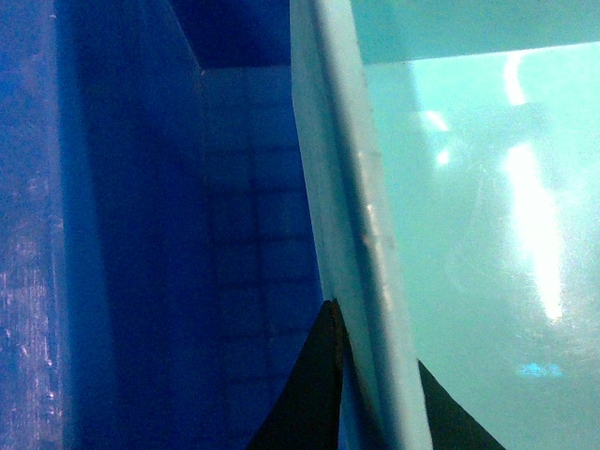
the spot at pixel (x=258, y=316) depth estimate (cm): 22.8
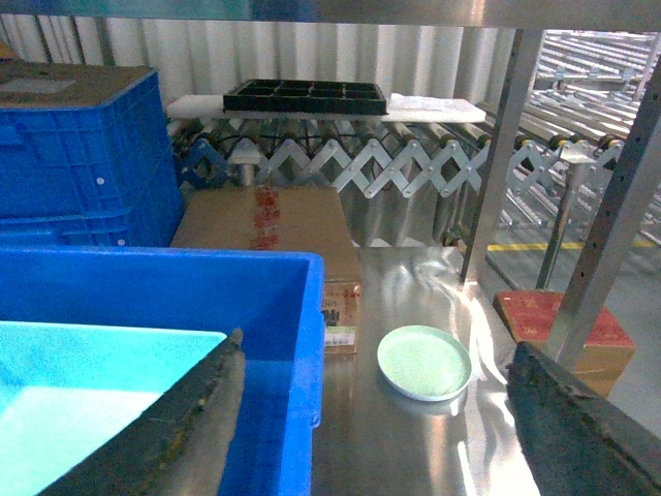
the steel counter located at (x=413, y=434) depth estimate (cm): 69.6
